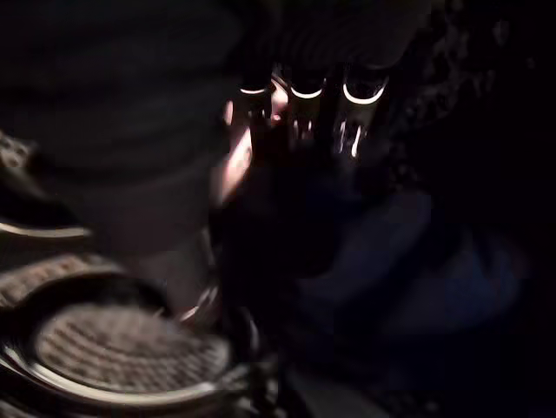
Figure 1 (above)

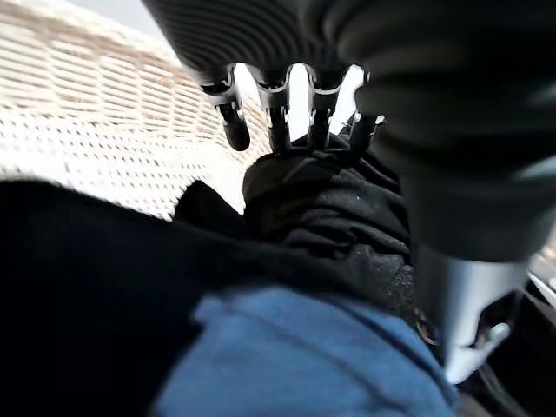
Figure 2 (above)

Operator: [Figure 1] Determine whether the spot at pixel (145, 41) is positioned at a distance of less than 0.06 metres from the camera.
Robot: yep
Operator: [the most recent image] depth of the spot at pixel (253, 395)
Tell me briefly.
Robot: Roughly 0.069 metres from the viewpoint.
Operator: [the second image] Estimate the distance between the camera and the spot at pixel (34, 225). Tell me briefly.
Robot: 0.077 metres or so.
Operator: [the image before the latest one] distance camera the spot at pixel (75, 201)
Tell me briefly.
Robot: Around 0.060 metres.
